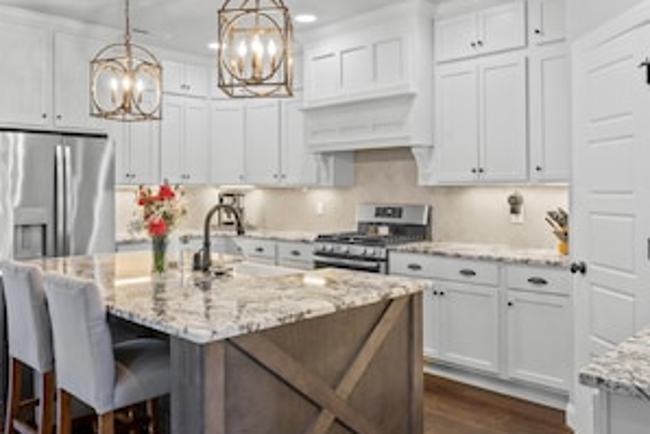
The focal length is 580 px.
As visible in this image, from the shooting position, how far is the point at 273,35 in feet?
7.94

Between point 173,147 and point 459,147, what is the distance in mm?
2682

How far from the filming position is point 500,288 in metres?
3.81

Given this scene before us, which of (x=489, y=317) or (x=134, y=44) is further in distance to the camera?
(x=134, y=44)

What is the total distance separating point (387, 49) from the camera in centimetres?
454

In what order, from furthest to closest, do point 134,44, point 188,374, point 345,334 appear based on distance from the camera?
point 134,44, point 345,334, point 188,374

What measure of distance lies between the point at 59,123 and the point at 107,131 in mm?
430

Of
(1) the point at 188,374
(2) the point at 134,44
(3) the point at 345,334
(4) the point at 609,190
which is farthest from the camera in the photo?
(2) the point at 134,44

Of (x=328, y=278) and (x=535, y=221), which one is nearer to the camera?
(x=328, y=278)

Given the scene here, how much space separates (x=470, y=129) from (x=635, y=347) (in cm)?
286

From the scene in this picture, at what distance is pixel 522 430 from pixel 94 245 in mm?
3332

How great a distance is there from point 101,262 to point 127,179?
1.96 meters

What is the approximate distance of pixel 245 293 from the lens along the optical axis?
2355 mm

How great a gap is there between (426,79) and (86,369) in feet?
10.5

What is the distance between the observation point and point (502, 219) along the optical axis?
14.4ft

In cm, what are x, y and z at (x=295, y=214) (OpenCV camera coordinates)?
(-31, -4, 598)

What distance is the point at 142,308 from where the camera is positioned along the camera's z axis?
2.09m

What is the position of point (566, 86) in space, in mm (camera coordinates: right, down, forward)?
(1508, -834, 3689)

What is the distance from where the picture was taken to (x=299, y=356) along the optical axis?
86.8 inches

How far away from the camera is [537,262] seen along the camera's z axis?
3613mm

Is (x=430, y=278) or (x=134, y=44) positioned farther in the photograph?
(x=134, y=44)

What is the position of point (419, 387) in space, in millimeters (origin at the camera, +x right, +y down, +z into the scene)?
(430, 774, 2773)

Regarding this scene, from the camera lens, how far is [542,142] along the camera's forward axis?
386 cm
